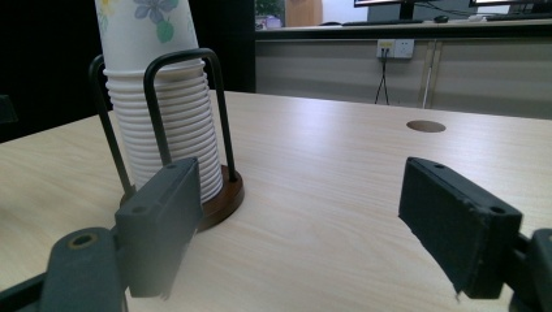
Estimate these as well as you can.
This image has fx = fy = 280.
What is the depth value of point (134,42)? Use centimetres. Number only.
17.6

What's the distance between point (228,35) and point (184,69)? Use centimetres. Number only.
130.9

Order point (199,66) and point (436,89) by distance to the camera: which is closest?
point (199,66)

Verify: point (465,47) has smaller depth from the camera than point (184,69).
No.

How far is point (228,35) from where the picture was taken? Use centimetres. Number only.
137.8

